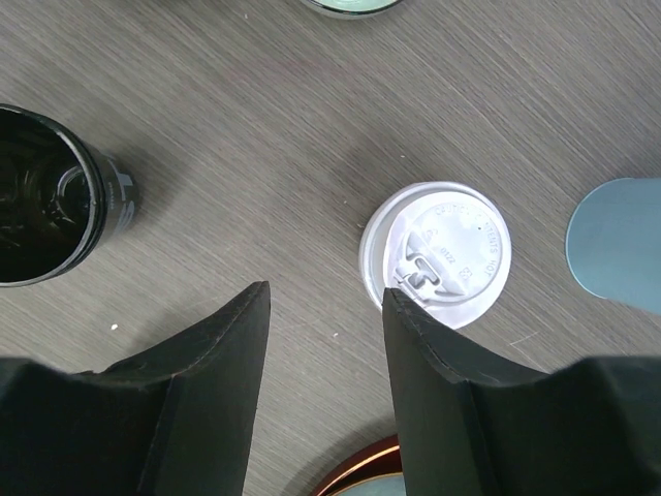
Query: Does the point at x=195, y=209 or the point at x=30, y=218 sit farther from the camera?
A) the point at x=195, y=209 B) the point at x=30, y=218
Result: A
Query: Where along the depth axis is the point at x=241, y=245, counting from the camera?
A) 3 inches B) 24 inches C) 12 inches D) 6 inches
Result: C
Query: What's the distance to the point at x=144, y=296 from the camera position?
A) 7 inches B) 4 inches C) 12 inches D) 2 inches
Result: C
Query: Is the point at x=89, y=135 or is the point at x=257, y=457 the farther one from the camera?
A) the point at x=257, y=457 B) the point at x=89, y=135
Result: A
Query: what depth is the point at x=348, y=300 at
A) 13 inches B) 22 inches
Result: A
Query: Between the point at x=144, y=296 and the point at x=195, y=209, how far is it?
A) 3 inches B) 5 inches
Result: A
